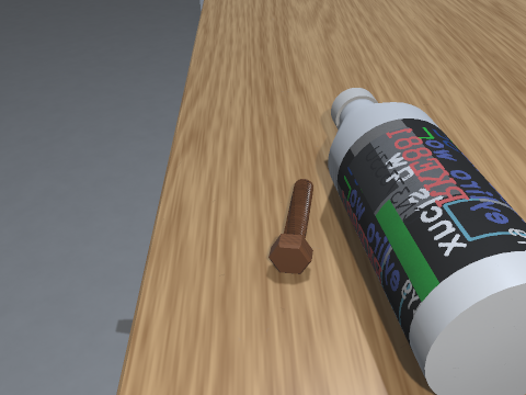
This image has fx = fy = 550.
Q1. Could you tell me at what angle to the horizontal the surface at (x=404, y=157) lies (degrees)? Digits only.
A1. 20

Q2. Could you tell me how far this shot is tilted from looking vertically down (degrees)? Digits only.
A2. 56

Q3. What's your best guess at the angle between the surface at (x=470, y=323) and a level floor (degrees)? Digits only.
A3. 90

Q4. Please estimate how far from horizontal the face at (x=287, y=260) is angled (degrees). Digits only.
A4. 90

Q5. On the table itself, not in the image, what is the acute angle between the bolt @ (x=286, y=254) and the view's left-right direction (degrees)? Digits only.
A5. 80

